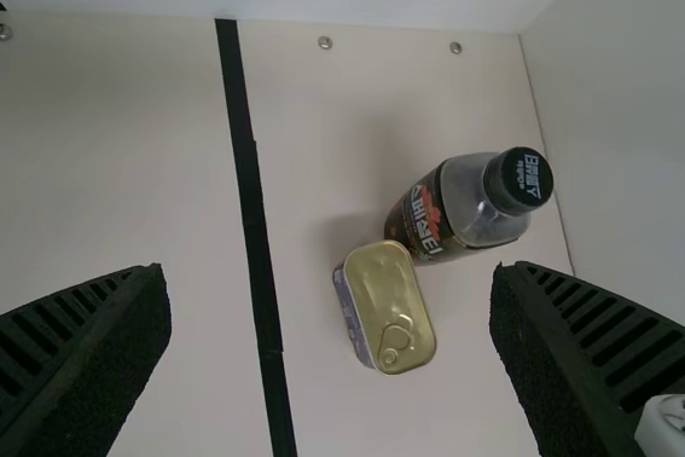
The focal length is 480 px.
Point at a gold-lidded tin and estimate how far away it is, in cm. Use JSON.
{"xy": [394, 301], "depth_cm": 36.5}
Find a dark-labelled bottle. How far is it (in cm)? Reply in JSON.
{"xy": [466, 206], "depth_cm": 30.5}
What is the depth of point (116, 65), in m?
0.380
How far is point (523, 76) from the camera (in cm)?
51.7
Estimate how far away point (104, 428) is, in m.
0.084
